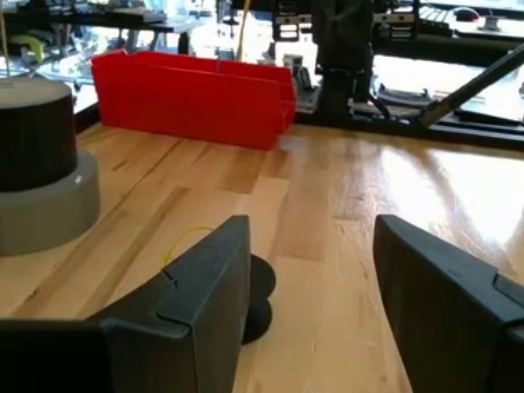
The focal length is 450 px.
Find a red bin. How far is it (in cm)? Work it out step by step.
Position in the image: (184, 96)
Edges: (95, 86), (295, 111)
Size in pixels = √((295 − 95)² + (111 − 86)²) = 202 px
True size ≈ 30.0 cm
Distance = focal length × true size ÷ size in pixels = 450 × 30.0 ÷ 202 = 66.8 cm
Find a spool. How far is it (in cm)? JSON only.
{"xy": [6, 115], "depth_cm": 35.7}
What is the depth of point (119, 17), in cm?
220.1
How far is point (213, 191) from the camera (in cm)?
52.1
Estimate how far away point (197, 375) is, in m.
0.061
